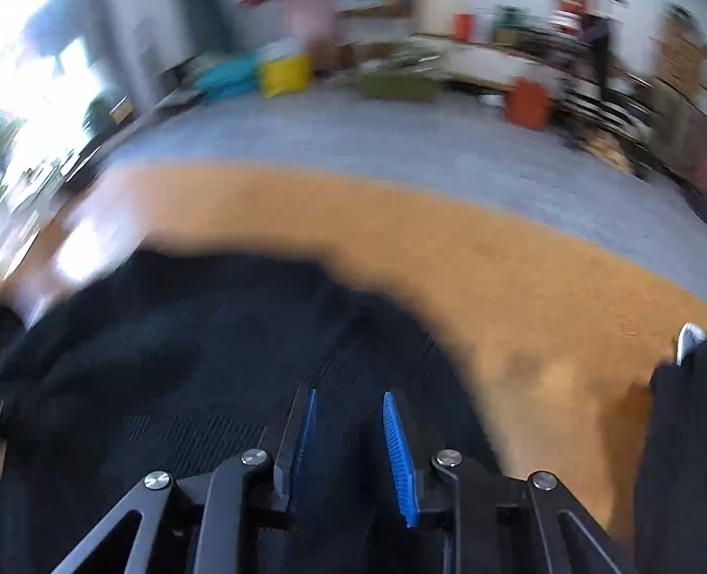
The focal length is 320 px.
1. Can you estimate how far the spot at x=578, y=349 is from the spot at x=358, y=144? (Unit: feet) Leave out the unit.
4.0
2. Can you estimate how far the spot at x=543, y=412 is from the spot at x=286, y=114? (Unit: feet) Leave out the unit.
5.6
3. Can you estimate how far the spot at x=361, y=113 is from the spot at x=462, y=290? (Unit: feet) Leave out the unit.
4.9
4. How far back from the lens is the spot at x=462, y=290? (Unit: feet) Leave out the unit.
0.8
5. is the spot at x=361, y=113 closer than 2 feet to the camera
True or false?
false
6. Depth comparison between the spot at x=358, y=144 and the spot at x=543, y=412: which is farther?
spot at x=358, y=144
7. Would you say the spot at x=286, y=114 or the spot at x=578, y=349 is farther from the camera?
spot at x=286, y=114
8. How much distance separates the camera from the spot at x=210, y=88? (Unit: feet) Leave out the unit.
5.6
